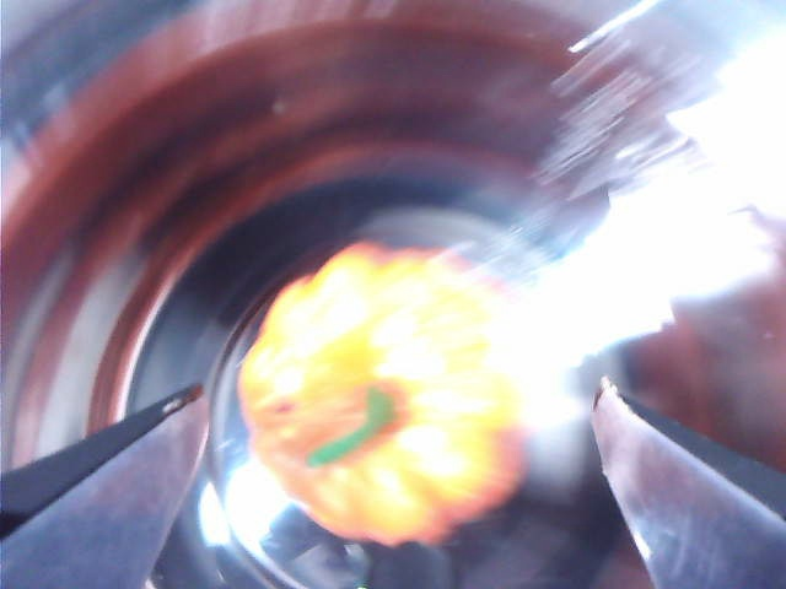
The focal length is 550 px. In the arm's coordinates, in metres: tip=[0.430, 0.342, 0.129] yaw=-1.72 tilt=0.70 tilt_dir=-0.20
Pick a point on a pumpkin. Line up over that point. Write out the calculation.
Pumpkin: at (382, 454)
Going straight down, the gripper lands at: (402, 399)
Error right in the image ≈ -0.004 m
Error up in the image ≈ -0.013 m
Image right, in the arm's axes = (cos(yaw), sin(yaw)) = (cos(-1.72), sin(-1.72)) = (-0.149, -0.989)
Image up, in the arm's axes = (-sin(yaw), cos(yaw)) = (0.989, -0.149)
Move = error right × image right + error up × image up = -0.004 × (-0.149, -0.989) + (-0.013) × (0.989, -0.149) = (-0.012, 0.006) m
Goal = tip + move = (0.430, 0.342) + (-0.012, 0.006) = (0.418, 0.348) m
Length of the move = √((-0.012)² + 0.006²) = 0.013 m
Lined up before moving (within 0.02 m)? 0.013 < 0.02, so yes
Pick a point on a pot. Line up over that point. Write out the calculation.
Pot: at (111, 246)
Going straight down, the gripper lands at: (402, 399)
Error right in the image ≈ -0.091 m
Error up in the image ≈ 0.051 m
Image right, in the arm's axes = (cos(yaw), sin(yaw)) = (cos(-1.72), sin(-1.72)) = (-0.149, -0.989)
Image up, in the arm's axes = (-sin(yaw), cos(yaw)) = (0.989, -0.149)
Move = error right × image right + error up × image up = -0.091 × (-0.149, -0.989) + 0.051 × (0.989, -0.149) = (0.064, 0.082) m
Goal = tip + move = (0.430, 0.342) + (0.064, 0.082) = (0.494, 0.424) m
Length of the move = √(0.064² + 0.082²) = 0.104 m
Lined up before moving (within 0.02 m)? 0.104 ≥ 0.02, so no
